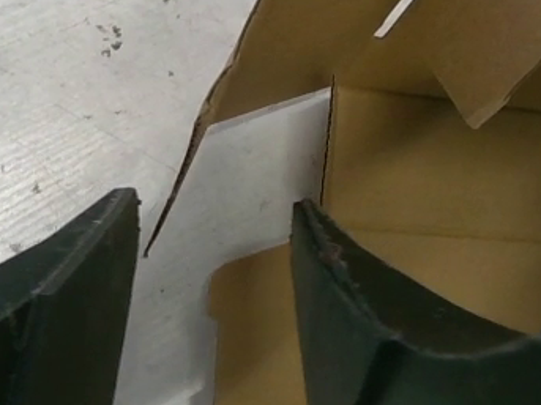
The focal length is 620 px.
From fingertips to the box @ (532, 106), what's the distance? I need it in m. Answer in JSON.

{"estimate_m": 0.152}

